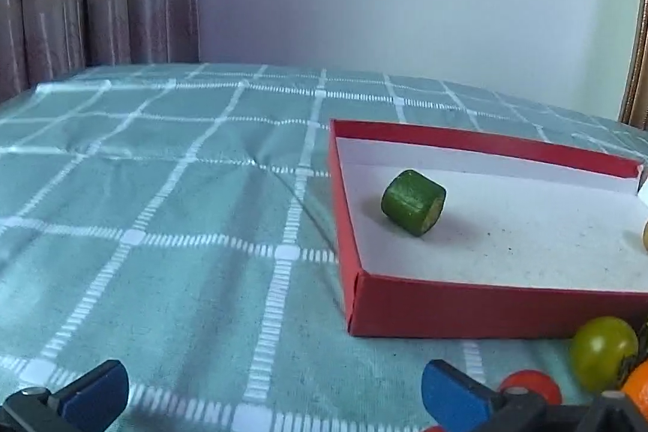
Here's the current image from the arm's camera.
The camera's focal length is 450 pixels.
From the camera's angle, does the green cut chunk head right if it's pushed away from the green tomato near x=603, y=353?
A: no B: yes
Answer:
A: no
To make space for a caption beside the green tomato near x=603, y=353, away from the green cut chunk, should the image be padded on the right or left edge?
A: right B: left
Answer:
A: right
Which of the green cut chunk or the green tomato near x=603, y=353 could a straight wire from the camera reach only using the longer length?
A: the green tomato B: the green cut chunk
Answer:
B: the green cut chunk
